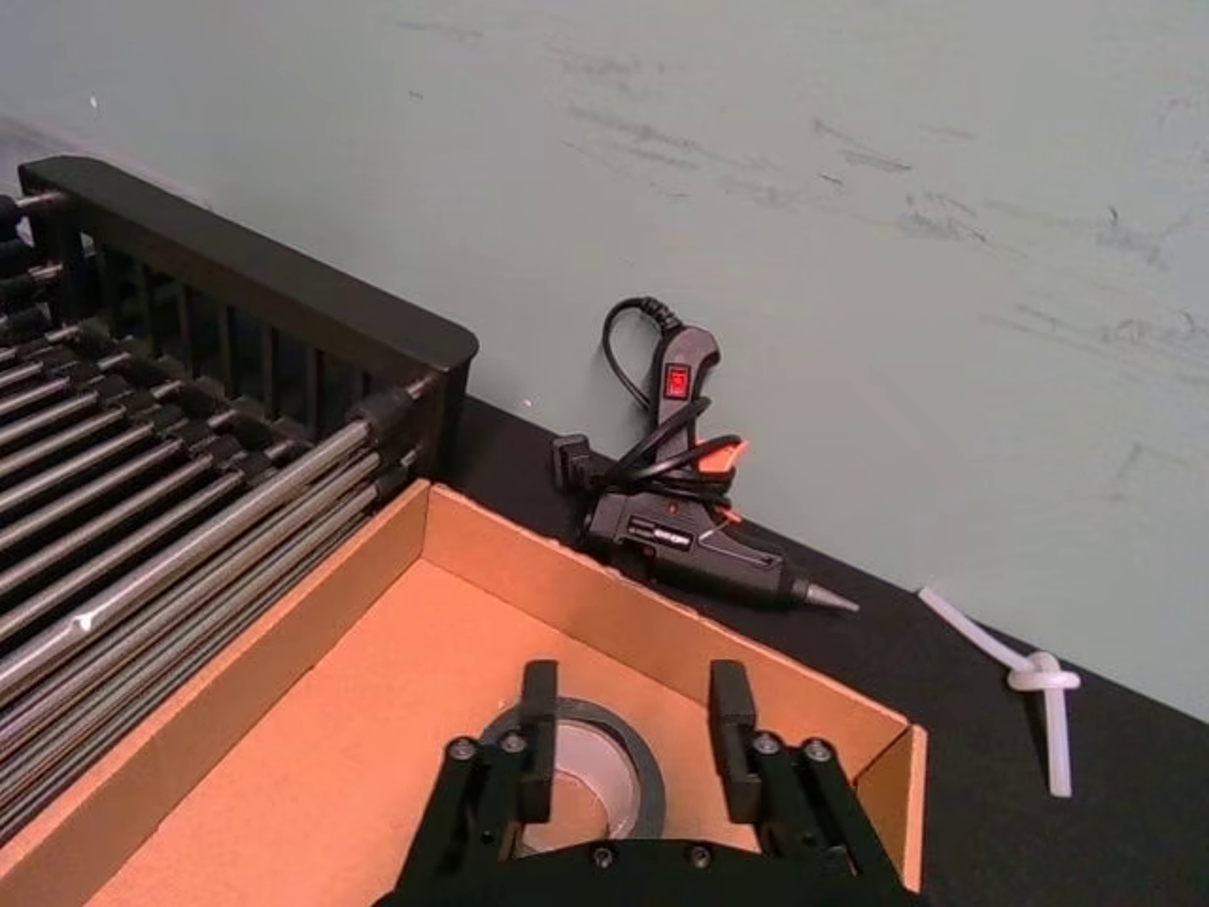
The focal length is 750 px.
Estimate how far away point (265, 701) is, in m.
0.234
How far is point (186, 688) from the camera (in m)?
0.198
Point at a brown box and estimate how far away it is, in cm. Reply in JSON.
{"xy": [274, 785], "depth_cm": 22.2}
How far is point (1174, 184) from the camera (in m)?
0.242
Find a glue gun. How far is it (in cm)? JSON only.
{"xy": [662, 520], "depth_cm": 31.7}
